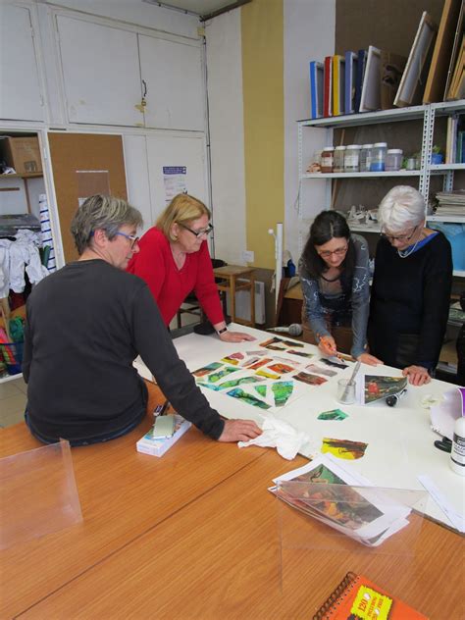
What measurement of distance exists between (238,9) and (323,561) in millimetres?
4511

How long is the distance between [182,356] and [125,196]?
2.62 m

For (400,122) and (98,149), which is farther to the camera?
(98,149)

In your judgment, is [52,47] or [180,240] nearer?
[180,240]

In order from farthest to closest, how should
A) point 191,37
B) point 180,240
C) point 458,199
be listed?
1. point 191,37
2. point 458,199
3. point 180,240

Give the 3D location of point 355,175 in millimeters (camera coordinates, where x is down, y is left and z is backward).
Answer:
(-922, -842, -3008)

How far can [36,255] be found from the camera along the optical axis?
3.64 meters

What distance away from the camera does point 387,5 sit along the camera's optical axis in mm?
3023

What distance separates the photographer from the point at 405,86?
8.55 feet

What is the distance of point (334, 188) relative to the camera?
355cm

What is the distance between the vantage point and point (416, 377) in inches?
64.3

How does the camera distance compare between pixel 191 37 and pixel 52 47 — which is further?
pixel 191 37

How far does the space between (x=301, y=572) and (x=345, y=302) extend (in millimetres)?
1432

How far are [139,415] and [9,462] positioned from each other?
399 millimetres

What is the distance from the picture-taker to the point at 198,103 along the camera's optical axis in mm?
4492

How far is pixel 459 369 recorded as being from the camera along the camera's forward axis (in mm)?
2059

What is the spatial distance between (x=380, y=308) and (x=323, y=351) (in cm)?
35

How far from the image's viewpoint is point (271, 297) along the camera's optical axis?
4.32 metres

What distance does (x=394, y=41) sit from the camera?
9.94 ft

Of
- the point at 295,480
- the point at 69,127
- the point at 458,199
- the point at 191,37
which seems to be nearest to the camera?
the point at 295,480

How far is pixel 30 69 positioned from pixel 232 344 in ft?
9.24

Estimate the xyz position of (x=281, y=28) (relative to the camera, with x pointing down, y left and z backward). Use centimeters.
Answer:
(-238, -41, -372)

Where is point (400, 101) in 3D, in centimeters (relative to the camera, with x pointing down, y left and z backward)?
(-124, -100, -262)
